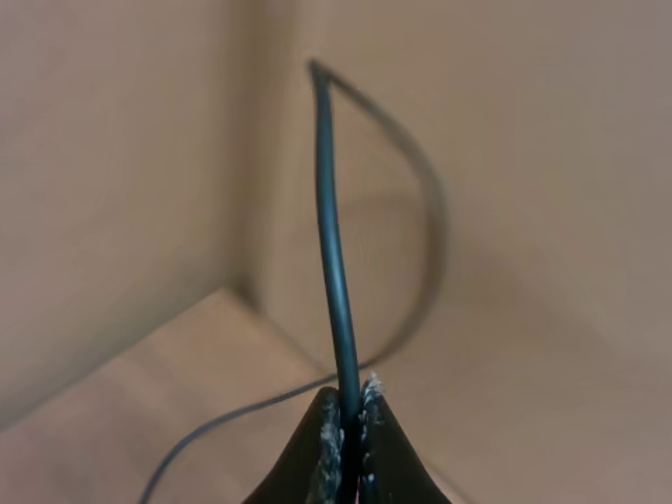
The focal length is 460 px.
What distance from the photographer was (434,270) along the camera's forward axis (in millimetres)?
285

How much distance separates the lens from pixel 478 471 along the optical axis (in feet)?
1.117

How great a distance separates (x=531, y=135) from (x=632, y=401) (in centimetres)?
14.9

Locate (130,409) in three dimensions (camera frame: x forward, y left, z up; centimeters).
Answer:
(36.9, 16.3, -12.6)

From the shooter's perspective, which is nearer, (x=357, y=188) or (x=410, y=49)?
(x=410, y=49)

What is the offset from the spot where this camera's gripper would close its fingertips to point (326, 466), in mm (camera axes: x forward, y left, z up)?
(-32, 5, 4)

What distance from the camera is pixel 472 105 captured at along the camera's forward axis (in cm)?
22.3

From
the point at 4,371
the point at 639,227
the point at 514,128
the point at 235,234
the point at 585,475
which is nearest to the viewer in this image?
the point at 639,227

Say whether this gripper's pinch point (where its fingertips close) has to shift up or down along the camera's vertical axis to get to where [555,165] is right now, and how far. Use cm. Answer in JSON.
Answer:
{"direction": "up", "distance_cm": 7.4}

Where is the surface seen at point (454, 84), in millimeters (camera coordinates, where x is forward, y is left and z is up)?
(225, -59, 84)

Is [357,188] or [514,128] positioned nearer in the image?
[514,128]

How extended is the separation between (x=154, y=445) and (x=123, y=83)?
26.2 centimetres

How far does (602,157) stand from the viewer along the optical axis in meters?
0.191

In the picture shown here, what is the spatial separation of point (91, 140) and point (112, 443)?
8.79 inches

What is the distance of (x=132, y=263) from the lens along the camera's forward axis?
14.77 inches

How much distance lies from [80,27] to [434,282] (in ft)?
0.808

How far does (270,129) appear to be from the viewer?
0.336 metres

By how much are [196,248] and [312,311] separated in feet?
0.400

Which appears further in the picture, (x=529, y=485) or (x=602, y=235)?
(x=529, y=485)

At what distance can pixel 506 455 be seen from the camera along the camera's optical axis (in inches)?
12.27

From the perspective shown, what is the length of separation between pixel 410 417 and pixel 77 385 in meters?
0.272

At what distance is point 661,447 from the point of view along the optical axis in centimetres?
22.8

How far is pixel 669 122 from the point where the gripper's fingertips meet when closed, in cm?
17.0

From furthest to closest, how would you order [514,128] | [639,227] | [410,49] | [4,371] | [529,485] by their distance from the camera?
[4,371]
[529,485]
[410,49]
[514,128]
[639,227]

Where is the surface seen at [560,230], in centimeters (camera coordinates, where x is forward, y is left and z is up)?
(21.8, -11.1, 1.1)

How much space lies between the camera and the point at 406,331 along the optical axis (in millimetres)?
327

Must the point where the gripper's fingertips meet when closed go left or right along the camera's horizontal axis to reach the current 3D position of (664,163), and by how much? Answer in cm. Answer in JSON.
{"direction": "right", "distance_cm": 12.9}
